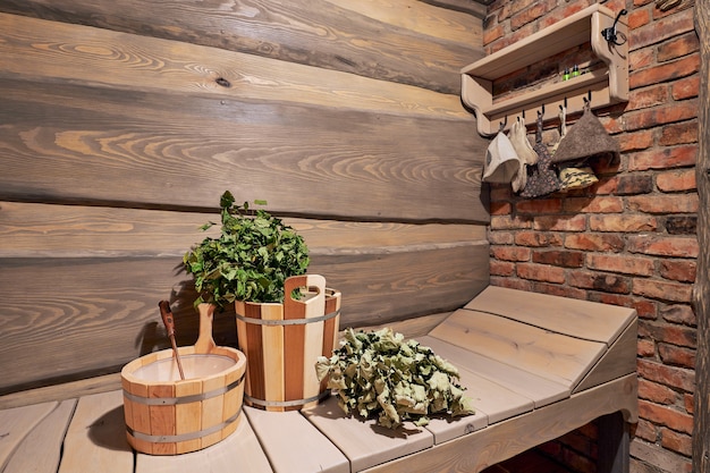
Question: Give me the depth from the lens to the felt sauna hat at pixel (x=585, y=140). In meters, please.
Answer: 1.662

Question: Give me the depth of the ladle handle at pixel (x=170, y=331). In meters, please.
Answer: 1.229

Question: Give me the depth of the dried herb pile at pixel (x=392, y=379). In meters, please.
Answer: 1.210

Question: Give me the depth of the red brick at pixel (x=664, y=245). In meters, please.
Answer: 1.562

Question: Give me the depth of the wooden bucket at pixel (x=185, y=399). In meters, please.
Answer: 1.073

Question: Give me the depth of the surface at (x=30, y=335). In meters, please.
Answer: 1.314

